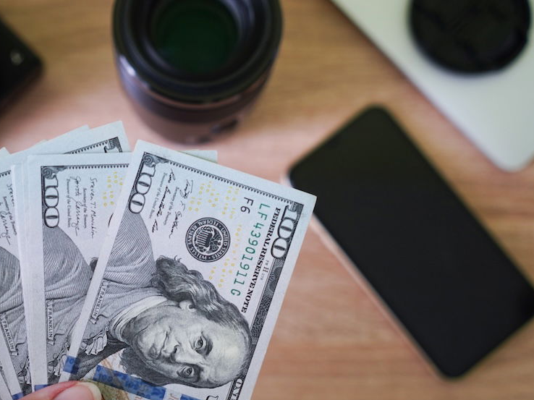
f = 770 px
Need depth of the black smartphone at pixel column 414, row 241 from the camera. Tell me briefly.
The black smartphone at pixel column 414, row 241 is at a depth of 0.414 meters.
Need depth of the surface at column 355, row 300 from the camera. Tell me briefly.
The surface at column 355, row 300 is at a depth of 0.413 meters.
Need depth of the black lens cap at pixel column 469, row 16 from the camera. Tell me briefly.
The black lens cap at pixel column 469, row 16 is at a depth of 0.416 meters.
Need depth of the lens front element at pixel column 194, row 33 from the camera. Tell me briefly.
The lens front element at pixel column 194, row 33 is at a depth of 0.397 meters.
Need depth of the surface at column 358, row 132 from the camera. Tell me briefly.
The surface at column 358, row 132 is at a depth of 0.423 meters.
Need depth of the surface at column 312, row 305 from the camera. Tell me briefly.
The surface at column 312, row 305 is at a depth of 0.413 meters.
